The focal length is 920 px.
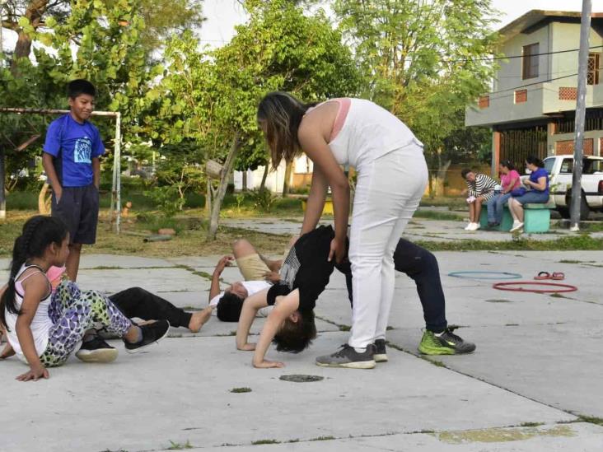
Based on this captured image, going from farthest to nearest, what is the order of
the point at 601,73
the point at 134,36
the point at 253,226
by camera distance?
the point at 601,73 → the point at 253,226 → the point at 134,36

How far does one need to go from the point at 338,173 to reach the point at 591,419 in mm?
1763

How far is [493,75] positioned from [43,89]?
18.5 m

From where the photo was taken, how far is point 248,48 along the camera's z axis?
16.3 metres

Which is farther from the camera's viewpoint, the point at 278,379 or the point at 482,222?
the point at 482,222

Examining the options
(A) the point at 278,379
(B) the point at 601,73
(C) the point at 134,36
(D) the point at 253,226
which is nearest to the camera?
(A) the point at 278,379

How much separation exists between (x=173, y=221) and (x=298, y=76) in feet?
13.2

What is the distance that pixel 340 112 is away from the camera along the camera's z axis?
4.95m

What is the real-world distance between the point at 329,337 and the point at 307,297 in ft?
3.55

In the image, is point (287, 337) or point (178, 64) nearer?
point (287, 337)

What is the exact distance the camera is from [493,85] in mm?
38406

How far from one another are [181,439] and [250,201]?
26.1 m

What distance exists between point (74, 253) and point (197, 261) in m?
4.02

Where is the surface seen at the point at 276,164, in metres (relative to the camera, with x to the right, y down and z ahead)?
(-0.14, -0.33, 4.98)

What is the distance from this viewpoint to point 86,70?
15.7 m

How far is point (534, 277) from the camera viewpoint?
9961mm

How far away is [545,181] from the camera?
701 inches

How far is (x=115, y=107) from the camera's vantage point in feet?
52.1

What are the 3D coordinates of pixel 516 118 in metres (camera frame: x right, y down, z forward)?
(8.46, -4.22, 36.31)

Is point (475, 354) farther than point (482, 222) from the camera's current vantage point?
No

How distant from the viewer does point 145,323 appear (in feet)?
19.1

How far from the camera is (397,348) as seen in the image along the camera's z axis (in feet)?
18.7

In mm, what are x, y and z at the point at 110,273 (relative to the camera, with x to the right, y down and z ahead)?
(-2005, 502, 9680)
